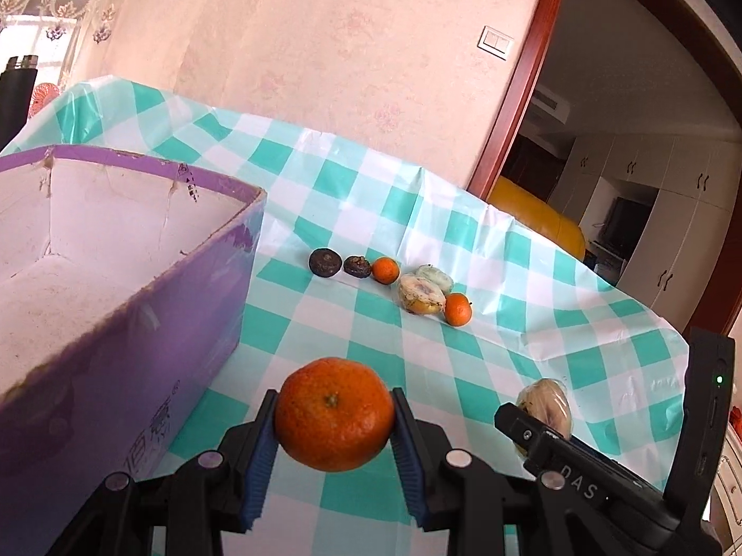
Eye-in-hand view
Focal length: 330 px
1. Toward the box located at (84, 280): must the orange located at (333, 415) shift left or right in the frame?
left
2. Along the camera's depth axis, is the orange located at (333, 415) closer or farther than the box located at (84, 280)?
closer
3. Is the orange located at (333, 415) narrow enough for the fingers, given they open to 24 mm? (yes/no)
no
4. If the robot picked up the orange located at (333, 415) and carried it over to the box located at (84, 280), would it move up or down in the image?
up
